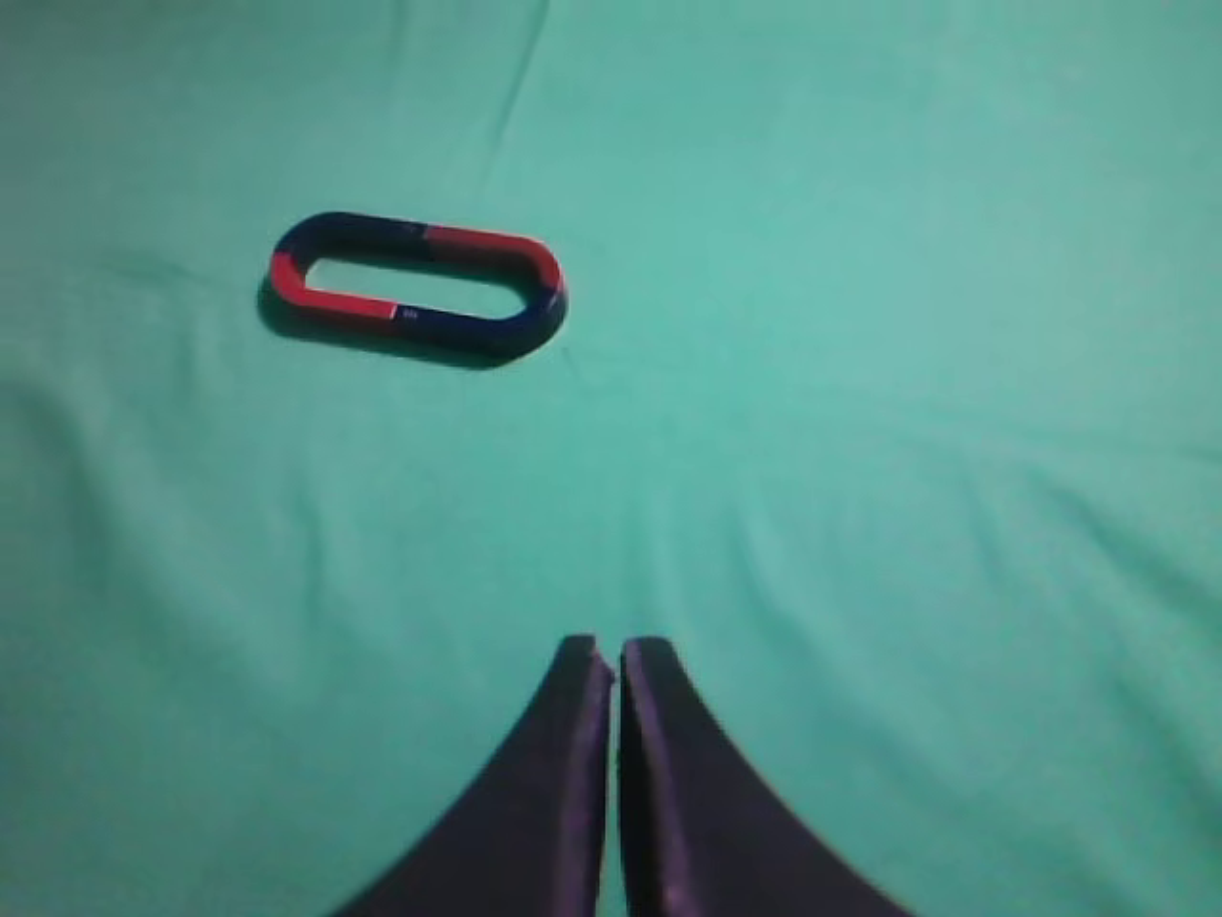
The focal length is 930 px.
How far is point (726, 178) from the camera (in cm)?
49.8
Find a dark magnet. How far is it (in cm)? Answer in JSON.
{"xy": [480, 325], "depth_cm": 46.0}
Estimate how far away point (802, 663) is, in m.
0.395
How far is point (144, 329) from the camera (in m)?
0.489
